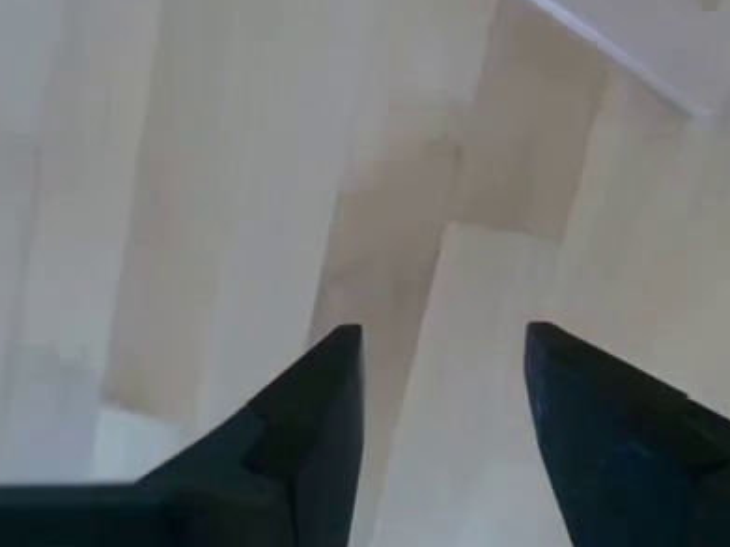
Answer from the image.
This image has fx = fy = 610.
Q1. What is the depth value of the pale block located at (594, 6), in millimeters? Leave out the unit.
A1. 229

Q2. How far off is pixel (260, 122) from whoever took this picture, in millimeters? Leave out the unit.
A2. 260

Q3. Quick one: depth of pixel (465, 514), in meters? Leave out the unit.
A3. 0.266

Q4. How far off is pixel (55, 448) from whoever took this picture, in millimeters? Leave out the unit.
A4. 301

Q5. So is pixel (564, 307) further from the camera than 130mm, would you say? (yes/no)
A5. Yes

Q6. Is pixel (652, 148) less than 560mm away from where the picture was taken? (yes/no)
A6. Yes

